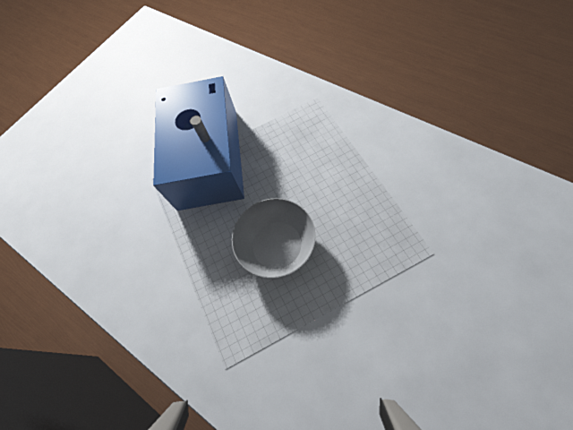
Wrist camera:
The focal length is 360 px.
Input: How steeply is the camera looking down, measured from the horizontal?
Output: 65 deg
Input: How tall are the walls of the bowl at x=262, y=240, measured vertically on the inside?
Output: 34 millimeters
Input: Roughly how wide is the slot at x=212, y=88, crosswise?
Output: 10 millimeters
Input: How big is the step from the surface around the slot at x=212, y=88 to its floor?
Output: 14 millimeters
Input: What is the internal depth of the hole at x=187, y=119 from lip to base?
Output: 26 millimeters
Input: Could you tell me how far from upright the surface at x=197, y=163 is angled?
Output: 90 deg
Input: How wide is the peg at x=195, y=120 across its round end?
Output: 14 millimeters
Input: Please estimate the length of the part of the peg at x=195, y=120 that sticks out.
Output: 38 millimeters
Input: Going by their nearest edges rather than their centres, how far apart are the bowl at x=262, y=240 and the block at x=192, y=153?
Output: 37 millimeters
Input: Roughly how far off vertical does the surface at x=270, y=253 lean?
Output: 90 deg
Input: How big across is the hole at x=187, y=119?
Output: 38 millimeters
